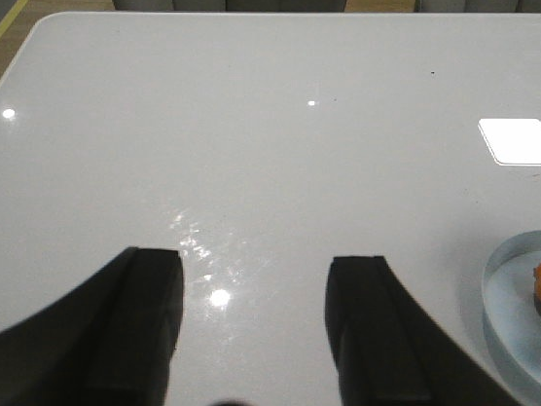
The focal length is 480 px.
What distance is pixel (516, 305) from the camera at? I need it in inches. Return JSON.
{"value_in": 17.8}
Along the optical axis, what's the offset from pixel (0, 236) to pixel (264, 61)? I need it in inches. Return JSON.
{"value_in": 8.8}
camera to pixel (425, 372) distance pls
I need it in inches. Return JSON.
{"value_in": 3.1}
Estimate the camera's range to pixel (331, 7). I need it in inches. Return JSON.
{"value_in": 38.8}
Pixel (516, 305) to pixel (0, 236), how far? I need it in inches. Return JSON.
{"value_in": 20.0}
